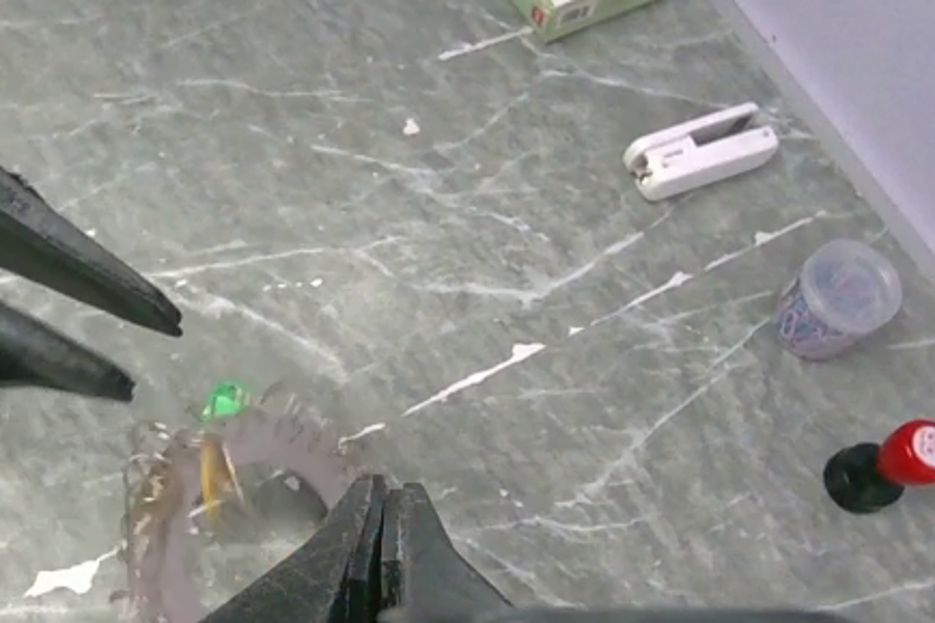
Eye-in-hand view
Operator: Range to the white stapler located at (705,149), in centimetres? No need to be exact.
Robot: Around 56 centimetres.
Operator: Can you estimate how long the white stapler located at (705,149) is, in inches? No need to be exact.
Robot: I'd say 4 inches.
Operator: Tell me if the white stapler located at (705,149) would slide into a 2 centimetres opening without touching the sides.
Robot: no
